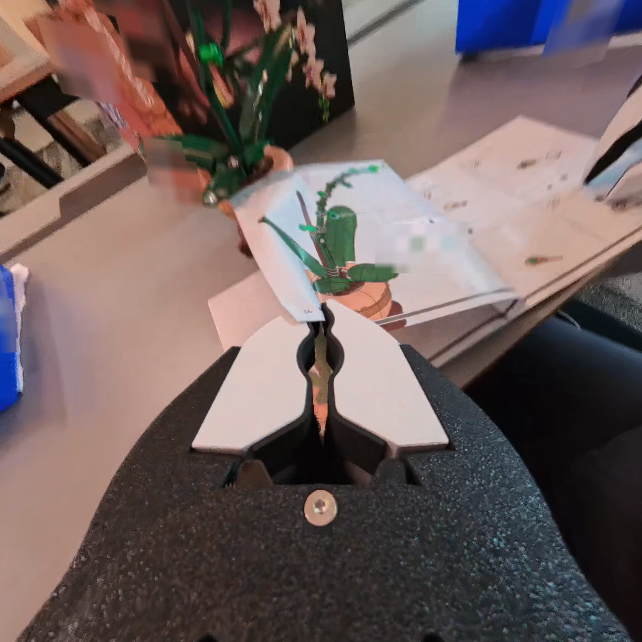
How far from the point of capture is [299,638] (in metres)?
0.037

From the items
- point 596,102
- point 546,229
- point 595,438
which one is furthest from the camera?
point 596,102

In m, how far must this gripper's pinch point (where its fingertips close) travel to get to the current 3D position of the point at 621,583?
0.243

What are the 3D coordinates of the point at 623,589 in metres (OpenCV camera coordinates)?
(0.178, 0.158, 0.159)

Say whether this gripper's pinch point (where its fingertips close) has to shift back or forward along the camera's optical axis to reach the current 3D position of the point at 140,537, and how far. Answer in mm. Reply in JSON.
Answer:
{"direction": "back", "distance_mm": 98}

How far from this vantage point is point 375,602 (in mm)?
39

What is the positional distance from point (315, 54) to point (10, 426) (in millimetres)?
522

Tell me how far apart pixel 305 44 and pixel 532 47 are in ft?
0.947

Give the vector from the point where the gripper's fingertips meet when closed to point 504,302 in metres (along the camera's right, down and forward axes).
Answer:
(0.134, -0.005, 0.053)

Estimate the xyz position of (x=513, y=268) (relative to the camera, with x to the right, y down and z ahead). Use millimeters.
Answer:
(148, -41, 208)

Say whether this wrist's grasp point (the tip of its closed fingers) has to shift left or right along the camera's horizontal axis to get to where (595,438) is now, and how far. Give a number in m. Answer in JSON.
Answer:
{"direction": "right", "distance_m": 0.245}

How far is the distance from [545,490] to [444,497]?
0.277 meters

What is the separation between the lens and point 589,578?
0.173 m

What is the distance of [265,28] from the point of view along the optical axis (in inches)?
11.27

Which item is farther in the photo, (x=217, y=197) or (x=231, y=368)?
(x=217, y=197)

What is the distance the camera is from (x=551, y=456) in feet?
0.828

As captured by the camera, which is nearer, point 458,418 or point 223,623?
point 223,623

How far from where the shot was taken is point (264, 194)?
208 mm

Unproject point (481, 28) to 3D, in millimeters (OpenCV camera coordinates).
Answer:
(204, -372, 343)

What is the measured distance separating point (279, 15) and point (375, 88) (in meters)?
0.180

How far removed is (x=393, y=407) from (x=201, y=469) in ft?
0.161

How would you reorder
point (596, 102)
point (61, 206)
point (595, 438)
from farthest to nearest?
1. point (61, 206)
2. point (596, 102)
3. point (595, 438)

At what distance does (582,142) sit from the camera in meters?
0.252

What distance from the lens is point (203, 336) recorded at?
0.255 m

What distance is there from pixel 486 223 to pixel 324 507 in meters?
0.263

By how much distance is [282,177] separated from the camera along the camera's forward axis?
22.4 cm

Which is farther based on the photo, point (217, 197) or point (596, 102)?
point (596, 102)
